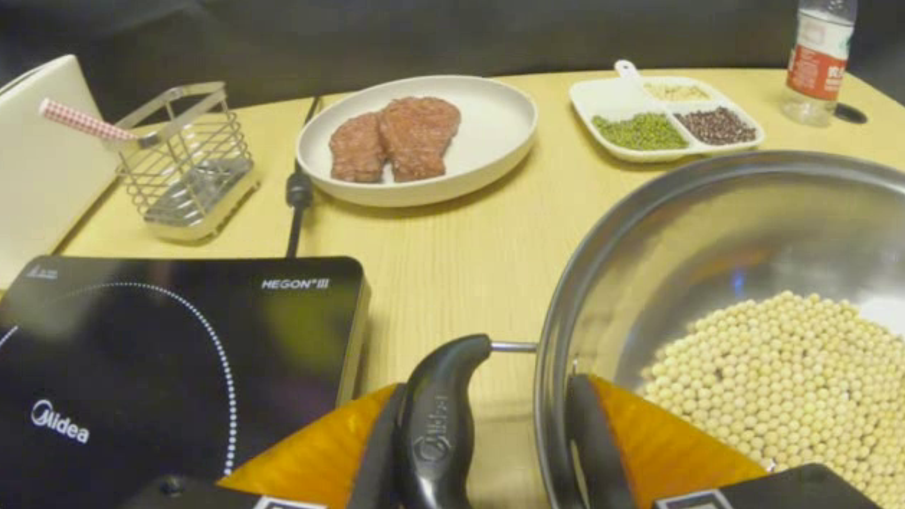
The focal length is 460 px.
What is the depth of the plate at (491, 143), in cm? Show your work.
Real size ≈ 21.7 cm
Edge pixels: (297, 158), (536, 124)
Size in pixels = √((536 - 297)² + (158 - 124)²) = 241 px
Depth = focal length × real size / size in pixels = 460 × 21.7 / 241 = 41.4 cm
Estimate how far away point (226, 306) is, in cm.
18.6
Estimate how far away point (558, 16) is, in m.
0.512
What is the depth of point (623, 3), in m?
0.502
